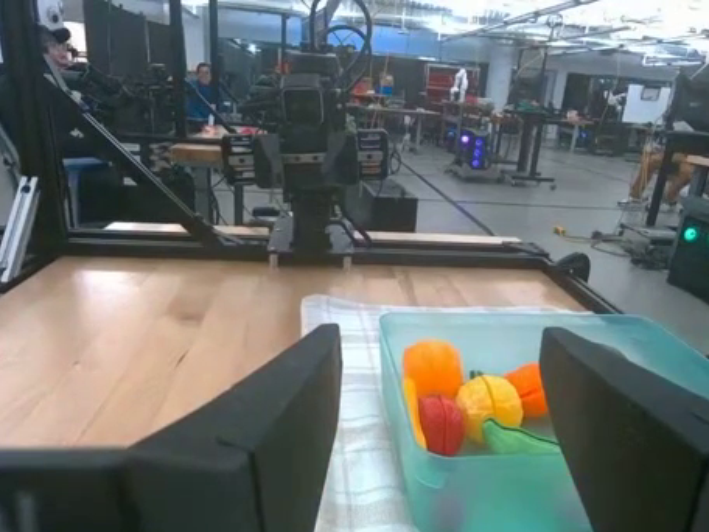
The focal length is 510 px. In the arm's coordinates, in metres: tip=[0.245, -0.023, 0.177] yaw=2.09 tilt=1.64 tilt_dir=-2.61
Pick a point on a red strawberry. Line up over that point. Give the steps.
Red strawberry: pixel (442, 420)
Going straight down, the gripper lands: below the picture
Offset right in the picture ≈ 0.035 m
Offset up in the picture ≈ 0.209 m
Picture right, in the arm's axes = (cos(yaw), sin(yaw)) = (cos(2.09), sin(2.09)) = (-0.496, 0.868)
Picture up, in the arm's axes = (-sin(yaw), cos(yaw)) = (-0.868, -0.496)
Move = offset right * picture right + offset up * picture up = 0.035 * (-0.496, 0.868) + 0.209 * (-0.868, -0.496) = (-0.199, -0.073) m
New position = tip + move = (0.245, -0.023) + (-0.199, -0.073) = (0.046, -0.096) m
Distance to move = sqrt((-0.199)^2 + (-0.073)^2) = 0.212 m
Lined up to begin with (within 0.02 m)? 0.212 >= 0.02, so no
